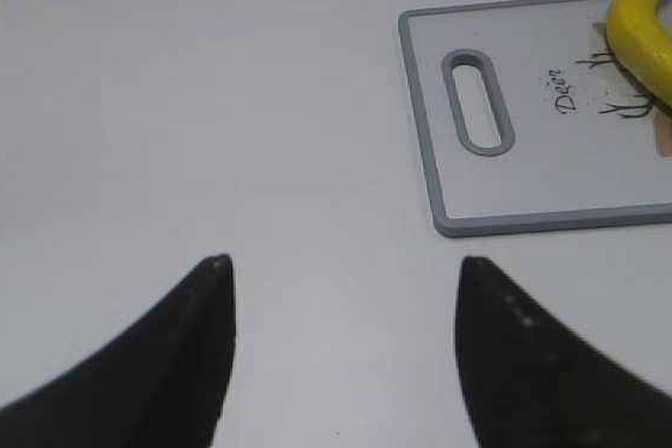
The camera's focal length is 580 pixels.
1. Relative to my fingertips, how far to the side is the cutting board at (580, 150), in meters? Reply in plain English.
The arm's lateral step to align the jaws with the cutting board at (580, 150) is 0.167 meters to the right.
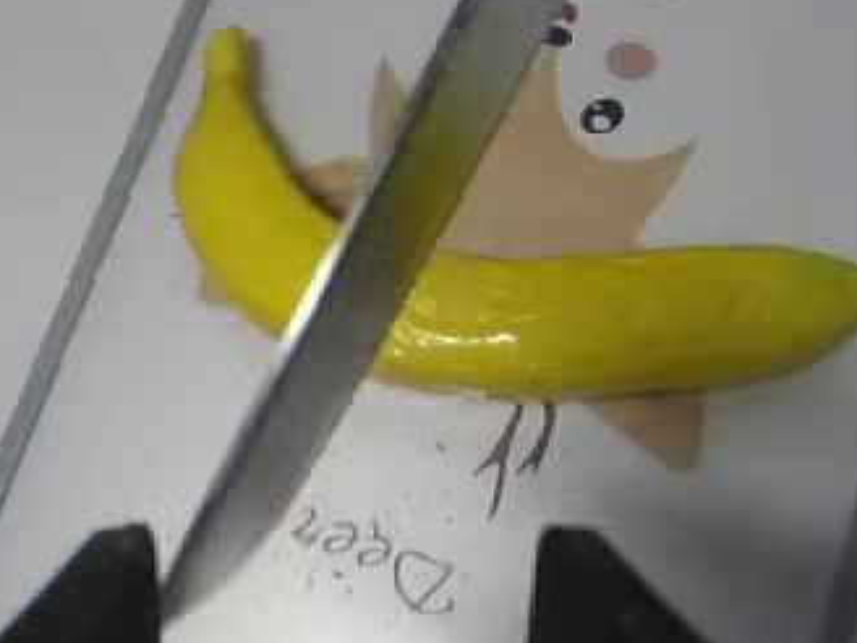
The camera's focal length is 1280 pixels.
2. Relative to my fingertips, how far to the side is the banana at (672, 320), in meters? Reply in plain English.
The arm's lateral step to align the jaws with the banana at (672, 320) is 0.079 meters to the right.
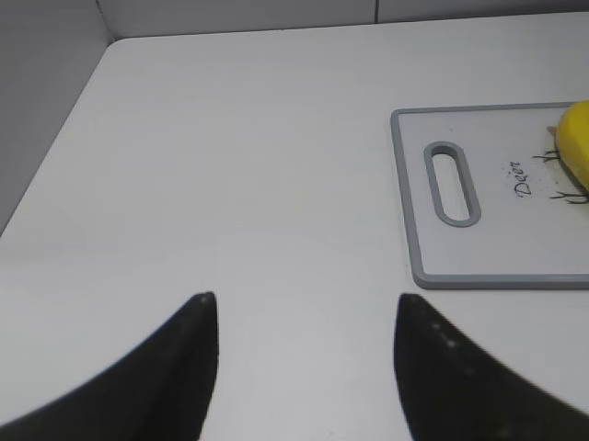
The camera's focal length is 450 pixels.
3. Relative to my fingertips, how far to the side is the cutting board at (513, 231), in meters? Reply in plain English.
The arm's lateral step to align the jaws with the cutting board at (513, 231) is 0.184 meters to the right.
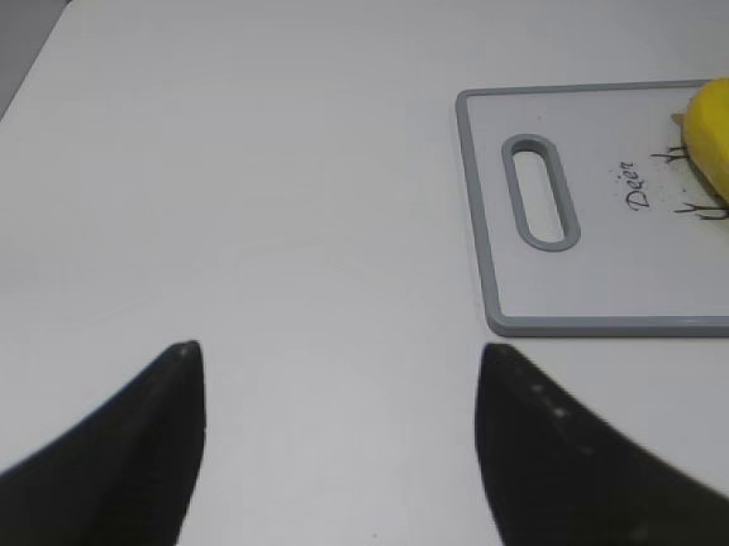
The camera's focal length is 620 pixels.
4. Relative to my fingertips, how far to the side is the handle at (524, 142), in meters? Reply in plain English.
The arm's lateral step to align the jaws with the handle at (524, 142) is 0.144 meters to the right.
